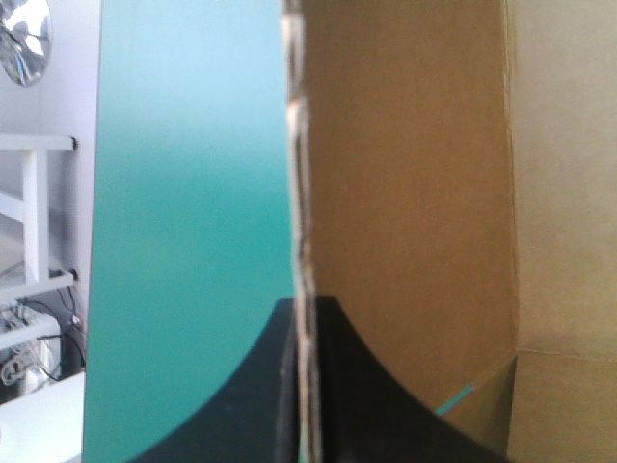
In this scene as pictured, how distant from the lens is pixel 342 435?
0.06 m

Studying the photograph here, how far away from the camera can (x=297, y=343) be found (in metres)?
0.09

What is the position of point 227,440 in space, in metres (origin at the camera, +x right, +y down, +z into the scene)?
(-0.010, 0.030, 0.063)

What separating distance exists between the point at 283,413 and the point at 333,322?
0.106 feet

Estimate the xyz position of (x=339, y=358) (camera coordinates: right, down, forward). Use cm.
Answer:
(0.6, 2.7, 8.7)

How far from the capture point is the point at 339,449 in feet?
0.20

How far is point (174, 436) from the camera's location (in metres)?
0.06

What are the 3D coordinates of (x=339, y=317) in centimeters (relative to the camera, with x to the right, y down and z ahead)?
(0.8, 2.4, 10.3)

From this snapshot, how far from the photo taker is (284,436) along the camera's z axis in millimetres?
63

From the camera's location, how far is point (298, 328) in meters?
0.10

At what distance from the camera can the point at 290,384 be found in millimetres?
80

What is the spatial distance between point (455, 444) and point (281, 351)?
0.04 m

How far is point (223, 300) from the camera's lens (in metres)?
0.40

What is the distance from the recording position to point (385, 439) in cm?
6.3
